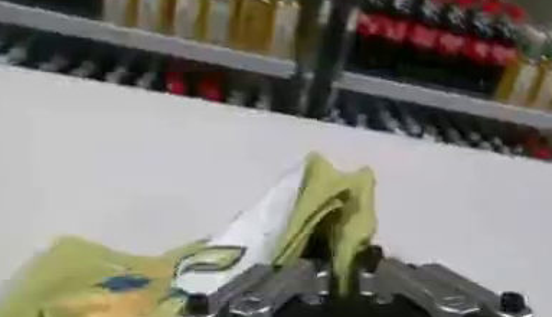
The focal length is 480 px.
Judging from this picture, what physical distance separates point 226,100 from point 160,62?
0.203 meters

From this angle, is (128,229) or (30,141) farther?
(30,141)

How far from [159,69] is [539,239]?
3.245ft

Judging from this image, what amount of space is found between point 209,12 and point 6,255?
0.831 meters

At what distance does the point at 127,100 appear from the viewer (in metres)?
0.536

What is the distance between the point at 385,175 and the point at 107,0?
77.4 centimetres

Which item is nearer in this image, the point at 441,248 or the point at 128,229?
the point at 128,229

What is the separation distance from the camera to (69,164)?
398mm

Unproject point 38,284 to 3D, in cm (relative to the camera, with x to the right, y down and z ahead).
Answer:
(-12.9, 6.9, 27.2)

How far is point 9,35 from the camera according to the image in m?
1.178

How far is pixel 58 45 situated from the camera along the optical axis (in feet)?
4.005

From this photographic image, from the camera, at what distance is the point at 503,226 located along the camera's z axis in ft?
1.519

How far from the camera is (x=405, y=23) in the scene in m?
1.084

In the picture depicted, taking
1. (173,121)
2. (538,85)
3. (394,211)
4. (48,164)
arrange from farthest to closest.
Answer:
1. (538,85)
2. (173,121)
3. (394,211)
4. (48,164)

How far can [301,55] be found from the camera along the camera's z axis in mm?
1043

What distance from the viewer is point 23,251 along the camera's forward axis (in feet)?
0.993

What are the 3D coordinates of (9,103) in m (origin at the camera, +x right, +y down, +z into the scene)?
(-0.252, -0.053, 0.468)

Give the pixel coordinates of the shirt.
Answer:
[332, 203]
